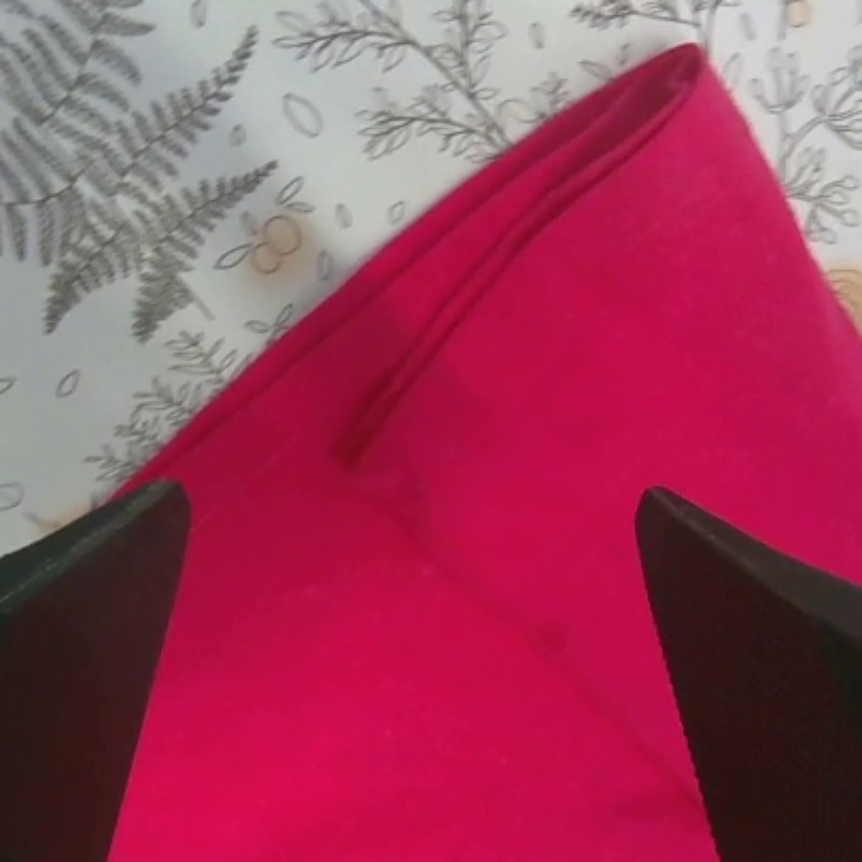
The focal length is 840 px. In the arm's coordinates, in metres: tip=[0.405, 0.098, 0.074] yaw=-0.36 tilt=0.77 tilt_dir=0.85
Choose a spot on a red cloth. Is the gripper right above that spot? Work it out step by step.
Red cloth: pixel (412, 705)
Spot straight below the gripper: (332, 442)
Offset right in the picture ≈ 0.022 m
Offset up in the picture ≈ -0.075 m
Picture right, in the arm's axes = (cos(yaw), sin(yaw)) = (cos(-0.36), sin(-0.36)) = (0.936, -0.352)
Picture up, in the arm's axes = (-sin(yaw), cos(yaw)) = (0.352, 0.936)
Move = offset right · picture right + offset up · picture up = 0.022 · (0.936, -0.352) + (-0.075) · (0.352, 0.936) = (-0.006, -0.078) m
New position = tip + move = (0.405, 0.098) + (-0.006, -0.078) = (0.399, 0.020) m
Length of the move = √((-0.006)² + (-0.078)²) = 0.078 m
Lined up (within 0.02 m)? 0.078 ≥ 0.02, so no
